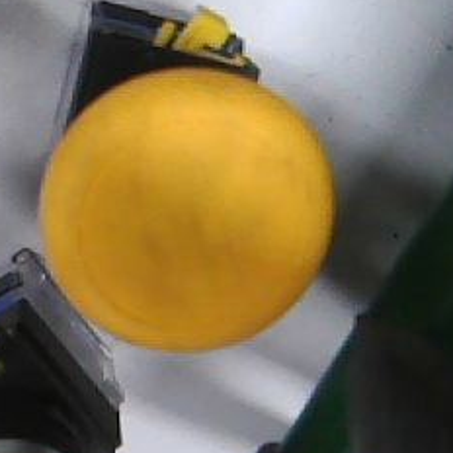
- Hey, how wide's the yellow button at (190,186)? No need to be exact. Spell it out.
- four centimetres
